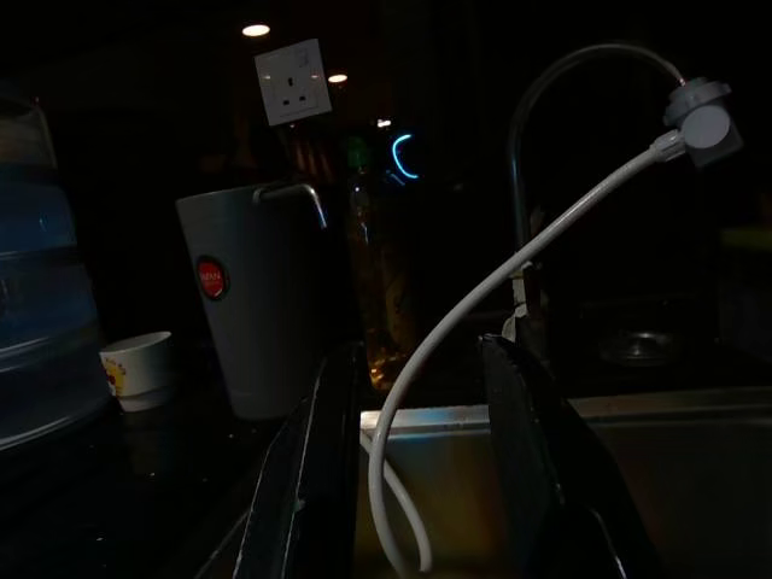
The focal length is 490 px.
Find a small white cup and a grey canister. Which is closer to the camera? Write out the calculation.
Small white cup: pixel (138, 364), depth ≈ 59.8 cm
Grey canister: pixel (250, 235), depth ≈ 47.9 cm
Depths: 47.9 < 59.8
Answer: grey canister
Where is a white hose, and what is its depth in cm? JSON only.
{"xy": [408, 507], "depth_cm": 39.9}
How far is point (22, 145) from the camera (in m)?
0.61
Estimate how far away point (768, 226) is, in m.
0.45
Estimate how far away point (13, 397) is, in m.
0.54
